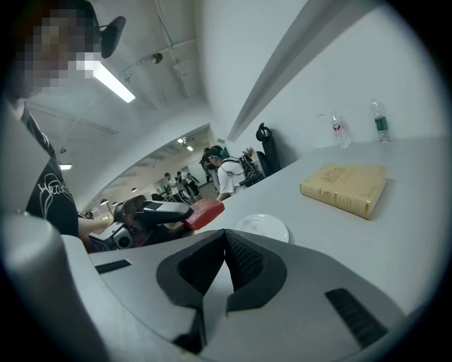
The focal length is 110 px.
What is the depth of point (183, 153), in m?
4.30
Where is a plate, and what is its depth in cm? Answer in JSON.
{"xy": [263, 228], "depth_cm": 25.9}
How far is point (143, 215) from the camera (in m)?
0.14
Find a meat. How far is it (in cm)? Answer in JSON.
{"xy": [203, 213], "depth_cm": 14.5}
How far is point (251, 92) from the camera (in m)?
0.89
